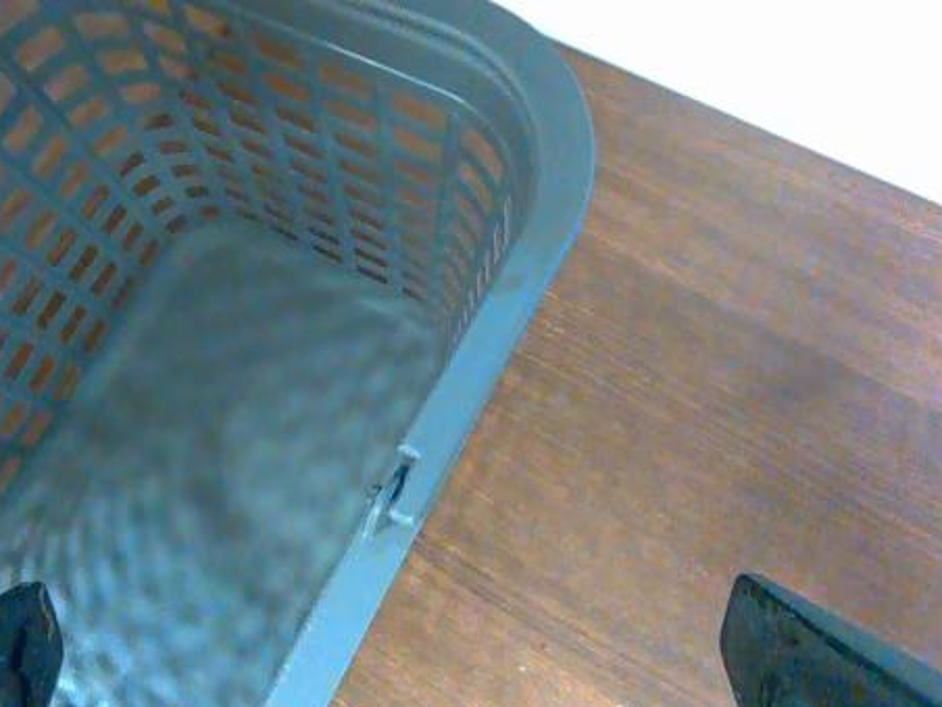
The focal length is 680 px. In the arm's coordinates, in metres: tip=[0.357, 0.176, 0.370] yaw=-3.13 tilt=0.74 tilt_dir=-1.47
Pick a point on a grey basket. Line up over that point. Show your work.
Grey basket: pixel (151, 238)
Spot straight below the gripper: (438, 580)
Offset right in the picture ~ -0.201 m
Offset up in the picture ~ 0.231 m
Picture right, in the arm's axes = (cos(yaw), sin(yaw)) = (cos(-3.13), sin(-3.13)) = (-1.000, -0.012)
Picture up, in the arm's axes = (-sin(yaw), cos(yaw)) = (0.012, -1.000)
Move = offset right * picture right + offset up * picture up = -0.201 * (-1.000, -0.012) + 0.231 * (0.012, -1.000) = (0.204, -0.229) m
New position = tip + move = (0.357, 0.176) + (0.204, -0.229) = (0.561, -0.053) m
Distance to move = sqrt(0.204**2 + (-0.229)**2) = 0.307 m
Lined up already (within 0.02 m)? 0.307 >= 0.02, so no
